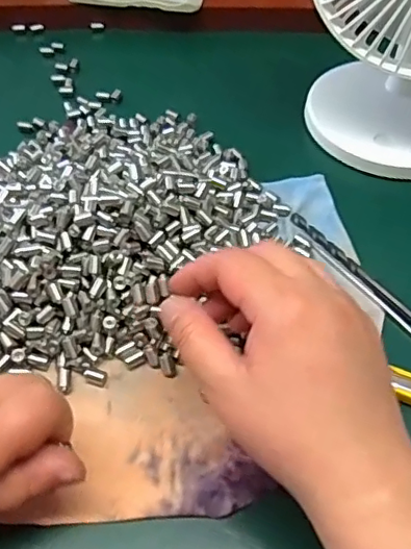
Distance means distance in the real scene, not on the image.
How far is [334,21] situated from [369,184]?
0.249m

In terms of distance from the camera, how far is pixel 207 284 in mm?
272

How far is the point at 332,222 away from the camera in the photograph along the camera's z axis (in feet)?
1.322

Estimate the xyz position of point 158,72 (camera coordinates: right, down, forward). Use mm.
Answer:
(-49, -211, 601)

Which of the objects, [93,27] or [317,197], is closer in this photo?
[317,197]

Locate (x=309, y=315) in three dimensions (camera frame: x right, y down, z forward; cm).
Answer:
(4.1, 1.6, 23.8)

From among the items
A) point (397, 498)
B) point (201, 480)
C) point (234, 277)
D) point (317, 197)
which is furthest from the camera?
point (317, 197)

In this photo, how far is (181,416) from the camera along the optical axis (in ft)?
1.042

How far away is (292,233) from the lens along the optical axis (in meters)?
0.397

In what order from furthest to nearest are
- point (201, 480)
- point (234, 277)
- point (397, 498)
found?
1. point (201, 480)
2. point (234, 277)
3. point (397, 498)

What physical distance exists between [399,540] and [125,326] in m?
0.181

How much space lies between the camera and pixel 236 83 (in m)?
0.601

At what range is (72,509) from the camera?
284 millimetres

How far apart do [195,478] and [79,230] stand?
152mm

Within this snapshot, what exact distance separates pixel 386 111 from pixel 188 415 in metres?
0.295

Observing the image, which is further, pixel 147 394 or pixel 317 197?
pixel 317 197

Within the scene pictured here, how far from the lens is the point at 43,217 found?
1.148 feet

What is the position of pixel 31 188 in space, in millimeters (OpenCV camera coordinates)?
(-117, -58, 387)

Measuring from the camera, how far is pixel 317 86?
0.483m

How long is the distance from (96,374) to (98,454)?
0.044m

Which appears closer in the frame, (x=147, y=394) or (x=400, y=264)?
(x=147, y=394)

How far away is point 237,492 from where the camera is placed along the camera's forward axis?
293mm

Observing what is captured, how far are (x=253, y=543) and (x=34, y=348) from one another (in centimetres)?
15.3
